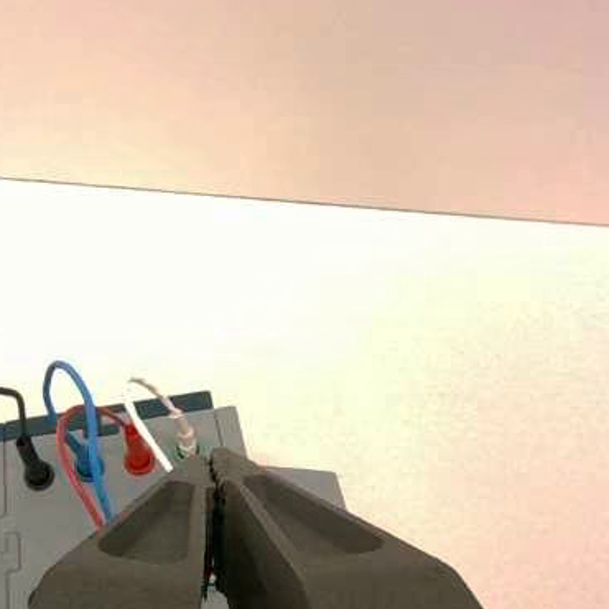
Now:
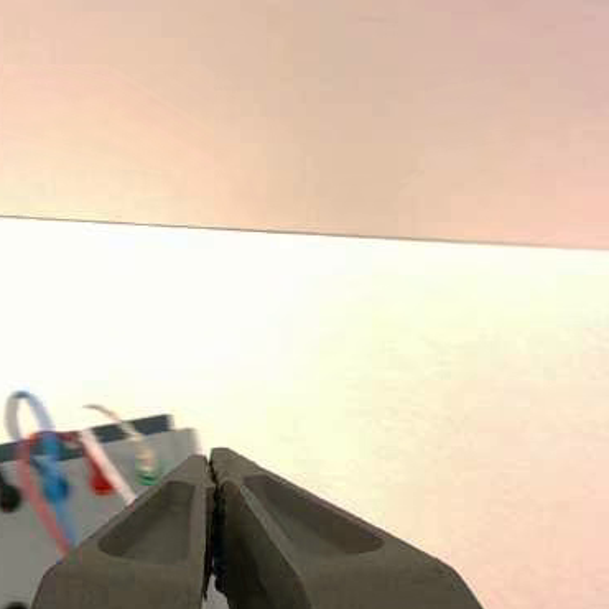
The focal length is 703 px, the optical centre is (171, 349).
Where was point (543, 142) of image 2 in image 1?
out of view
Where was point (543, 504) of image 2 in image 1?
[597, 496]
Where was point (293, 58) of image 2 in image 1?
[347, 14]
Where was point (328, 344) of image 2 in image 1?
[369, 322]
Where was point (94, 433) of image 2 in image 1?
[133, 408]
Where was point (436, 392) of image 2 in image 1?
[484, 375]
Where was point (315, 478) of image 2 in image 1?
[355, 461]
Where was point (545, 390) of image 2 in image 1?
[600, 377]
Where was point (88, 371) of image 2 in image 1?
[117, 343]
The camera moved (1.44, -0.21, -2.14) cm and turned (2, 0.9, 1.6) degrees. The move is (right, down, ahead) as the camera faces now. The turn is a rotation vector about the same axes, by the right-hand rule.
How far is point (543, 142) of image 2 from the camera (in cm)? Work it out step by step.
Same point in image 1: out of view, so can't triangulate
Depth by eye: about 45.6 cm
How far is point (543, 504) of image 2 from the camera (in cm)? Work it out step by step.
Same point in image 1: (597, 496)
Lens distortion: small
With the camera's turn undone = (597, 496) rotated by (-2, -0.9, -1.6) degrees = (589, 508)
Disparity in x = 589 - 543 = 46 px
Pixels from centre = 589 - 171 = 418 px
Depth = (focal length * move right - pixels from centre * move ahead) / disparity = (703 * 1.44 - 418 * (-2.14)) / 46 = (1012.32 - (-894.52)) / 46 = 1906.84 / 46 = 41.5 cm
